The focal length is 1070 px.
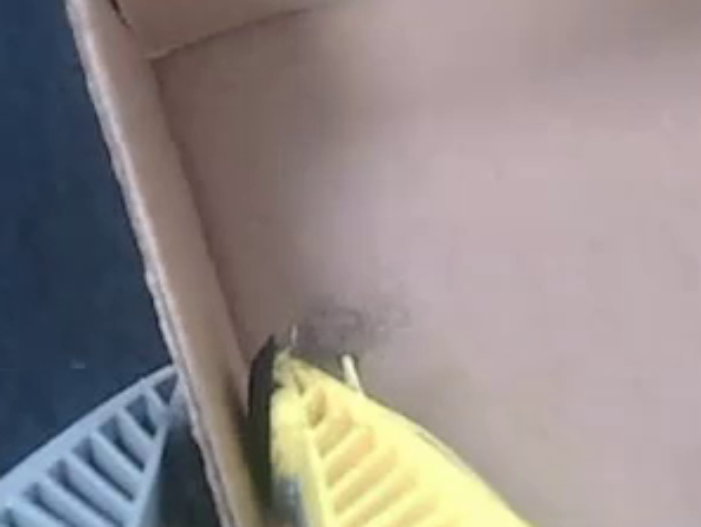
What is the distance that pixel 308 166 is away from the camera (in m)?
0.166

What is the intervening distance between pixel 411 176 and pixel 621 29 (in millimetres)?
41

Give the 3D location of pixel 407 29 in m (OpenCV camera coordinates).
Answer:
(0.009, -0.037, 0.168)

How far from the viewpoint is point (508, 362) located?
16.6 cm

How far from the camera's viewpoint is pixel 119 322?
149mm

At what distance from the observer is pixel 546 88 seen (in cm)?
17.0

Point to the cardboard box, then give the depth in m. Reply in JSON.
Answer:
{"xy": [669, 235], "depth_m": 0.169}

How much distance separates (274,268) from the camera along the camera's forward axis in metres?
0.163

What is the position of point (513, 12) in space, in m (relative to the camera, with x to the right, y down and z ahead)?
(0.026, -0.040, 0.169)

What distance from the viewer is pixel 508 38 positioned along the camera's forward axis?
0.169m

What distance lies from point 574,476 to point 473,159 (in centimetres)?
5.1

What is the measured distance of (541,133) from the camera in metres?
0.169

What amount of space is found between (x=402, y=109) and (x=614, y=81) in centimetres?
3.4

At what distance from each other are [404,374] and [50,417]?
0.052m

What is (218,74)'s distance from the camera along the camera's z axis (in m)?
0.163
